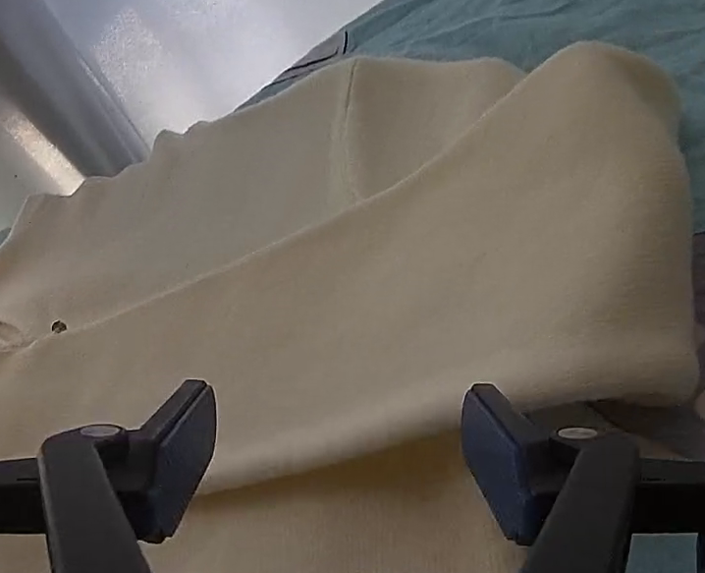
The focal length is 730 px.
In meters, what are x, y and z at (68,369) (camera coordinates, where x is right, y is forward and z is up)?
(-0.106, 0.258, -0.032)

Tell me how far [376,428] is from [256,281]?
0.071m

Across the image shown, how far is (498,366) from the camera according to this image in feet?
0.530

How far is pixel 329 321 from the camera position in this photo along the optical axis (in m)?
0.209

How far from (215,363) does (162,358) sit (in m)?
0.023

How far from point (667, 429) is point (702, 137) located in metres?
0.107

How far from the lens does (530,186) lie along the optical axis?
0.188m

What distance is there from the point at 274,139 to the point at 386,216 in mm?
147

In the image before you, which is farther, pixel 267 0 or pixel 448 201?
pixel 267 0

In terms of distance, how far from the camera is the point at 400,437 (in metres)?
0.182

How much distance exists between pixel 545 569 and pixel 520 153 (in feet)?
0.483

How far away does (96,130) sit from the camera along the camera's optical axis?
522mm

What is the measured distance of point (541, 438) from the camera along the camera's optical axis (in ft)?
0.321

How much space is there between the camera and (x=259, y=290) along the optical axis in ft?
0.755

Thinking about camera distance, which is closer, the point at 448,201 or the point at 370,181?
the point at 448,201

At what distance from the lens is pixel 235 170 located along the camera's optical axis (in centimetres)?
35.1

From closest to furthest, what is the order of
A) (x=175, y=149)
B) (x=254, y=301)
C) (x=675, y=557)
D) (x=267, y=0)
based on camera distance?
(x=675, y=557) → (x=254, y=301) → (x=175, y=149) → (x=267, y=0)

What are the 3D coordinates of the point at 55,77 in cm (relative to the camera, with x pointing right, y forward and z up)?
(-21.6, 48.6, 15.0)

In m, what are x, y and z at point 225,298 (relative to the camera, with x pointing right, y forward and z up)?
(-0.041, 0.235, -0.004)

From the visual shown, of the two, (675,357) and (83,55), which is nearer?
(675,357)

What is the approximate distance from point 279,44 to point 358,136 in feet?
0.726

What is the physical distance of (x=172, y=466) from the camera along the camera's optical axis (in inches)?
3.96

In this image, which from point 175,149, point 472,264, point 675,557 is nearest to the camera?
point 675,557
